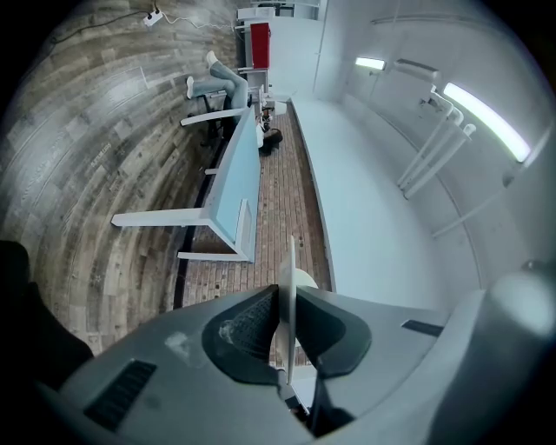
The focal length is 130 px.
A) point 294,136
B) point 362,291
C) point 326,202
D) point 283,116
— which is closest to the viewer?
point 362,291

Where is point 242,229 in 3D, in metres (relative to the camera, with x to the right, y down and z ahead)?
(-0.181, 0.043, 0.625)

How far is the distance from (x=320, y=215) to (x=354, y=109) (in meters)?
3.71

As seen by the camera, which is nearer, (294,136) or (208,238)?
(208,238)

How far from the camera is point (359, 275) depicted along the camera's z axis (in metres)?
0.92

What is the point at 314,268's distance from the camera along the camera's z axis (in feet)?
3.57

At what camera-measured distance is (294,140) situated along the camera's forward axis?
2.11 meters

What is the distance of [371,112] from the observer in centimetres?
213.5

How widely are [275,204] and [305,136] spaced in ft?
4.65

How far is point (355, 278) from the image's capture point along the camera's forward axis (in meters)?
0.91

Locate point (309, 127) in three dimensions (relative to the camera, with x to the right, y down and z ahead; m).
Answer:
(0.563, -1.786, 2.159)

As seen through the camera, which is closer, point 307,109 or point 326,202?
point 326,202

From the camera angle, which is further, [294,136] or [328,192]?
[294,136]

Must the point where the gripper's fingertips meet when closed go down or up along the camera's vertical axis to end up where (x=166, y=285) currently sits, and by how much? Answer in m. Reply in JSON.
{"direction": "down", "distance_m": 0.429}

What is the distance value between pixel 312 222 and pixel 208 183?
130.3cm

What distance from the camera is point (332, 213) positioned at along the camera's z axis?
47.60 inches

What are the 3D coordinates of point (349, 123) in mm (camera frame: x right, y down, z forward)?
(1653, -2315, 2486)

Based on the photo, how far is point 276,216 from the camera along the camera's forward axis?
51.95 inches

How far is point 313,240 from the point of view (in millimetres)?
1218

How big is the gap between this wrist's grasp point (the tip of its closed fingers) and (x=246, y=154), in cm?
85.8

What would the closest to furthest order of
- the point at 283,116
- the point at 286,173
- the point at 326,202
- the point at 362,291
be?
the point at 362,291 < the point at 326,202 < the point at 286,173 < the point at 283,116

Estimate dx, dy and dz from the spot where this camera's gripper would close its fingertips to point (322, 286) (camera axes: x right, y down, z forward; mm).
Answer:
(353, 500, 906)

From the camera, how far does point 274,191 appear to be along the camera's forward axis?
1480 millimetres

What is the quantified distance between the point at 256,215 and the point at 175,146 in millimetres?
991

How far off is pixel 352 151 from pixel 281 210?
158.4cm

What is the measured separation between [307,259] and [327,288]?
0.30 m

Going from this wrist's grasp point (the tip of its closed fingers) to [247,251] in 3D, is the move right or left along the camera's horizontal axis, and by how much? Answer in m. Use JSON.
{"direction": "left", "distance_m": 0.191}
